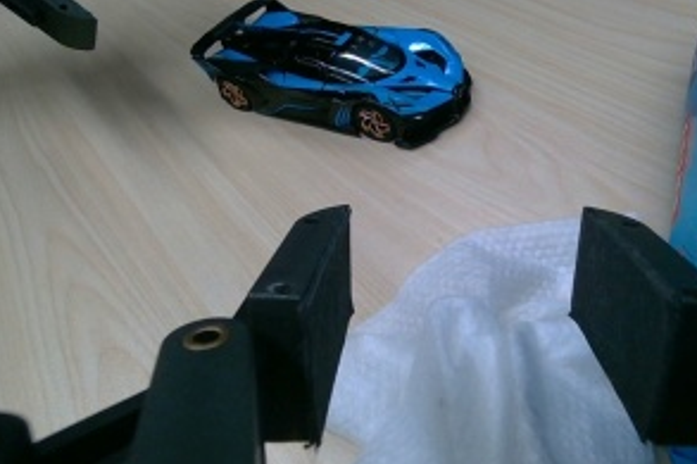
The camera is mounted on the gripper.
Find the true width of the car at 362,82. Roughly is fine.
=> ~55 mm.
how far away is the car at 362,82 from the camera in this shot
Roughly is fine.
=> ~250 mm.
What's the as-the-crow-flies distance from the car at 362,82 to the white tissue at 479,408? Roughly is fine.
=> ~160 mm.
